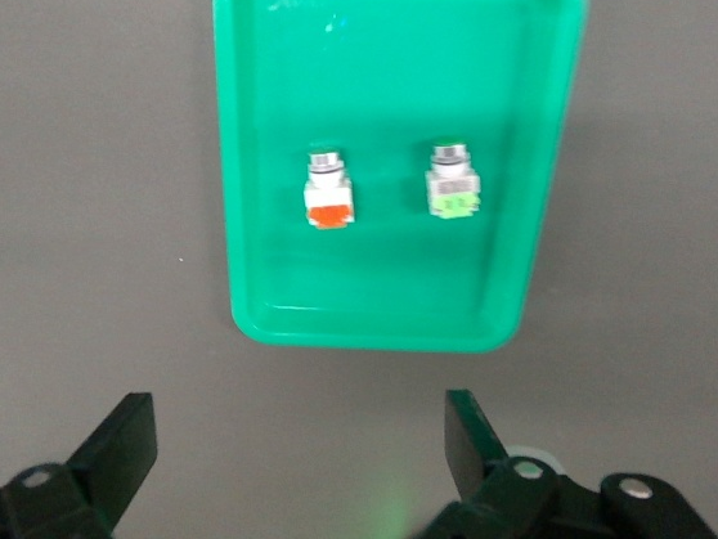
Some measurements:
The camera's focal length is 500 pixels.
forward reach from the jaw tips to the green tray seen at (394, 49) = 24.1 centimeters
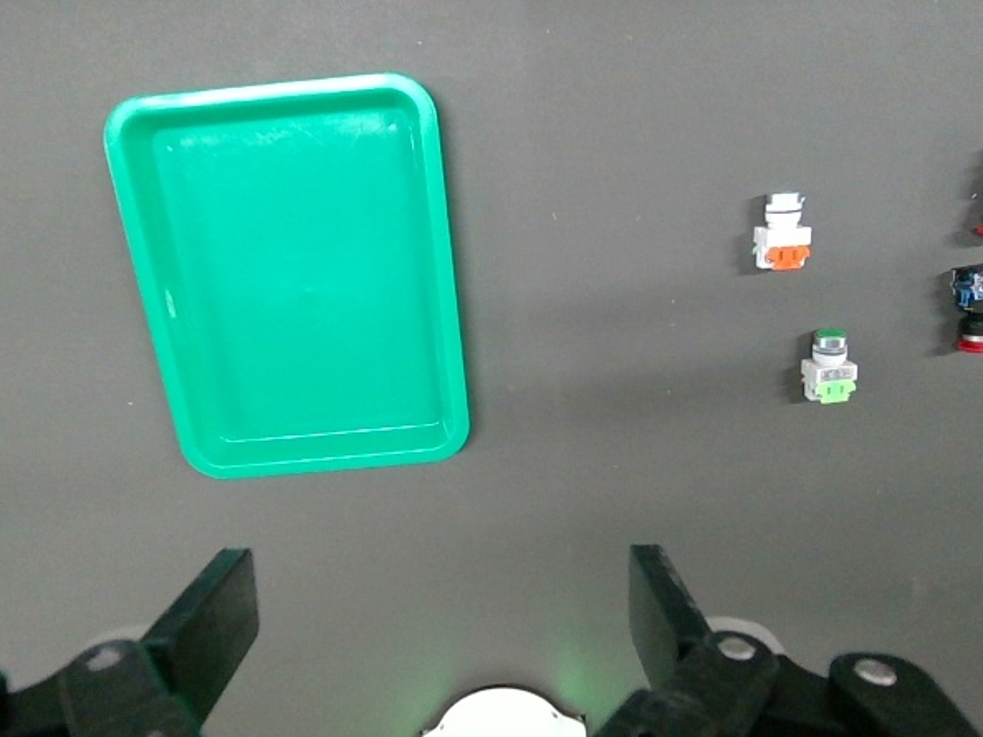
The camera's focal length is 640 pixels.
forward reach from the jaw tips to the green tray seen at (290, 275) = 40.7 centimeters
